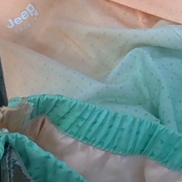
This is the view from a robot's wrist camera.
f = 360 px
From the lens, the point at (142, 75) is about 34.6 cm away.
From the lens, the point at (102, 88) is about 32.1 cm away.
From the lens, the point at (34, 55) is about 36.5 cm away.
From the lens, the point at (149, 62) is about 34.0 cm away.
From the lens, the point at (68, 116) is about 17.7 cm away.
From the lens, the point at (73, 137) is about 18.1 cm away.
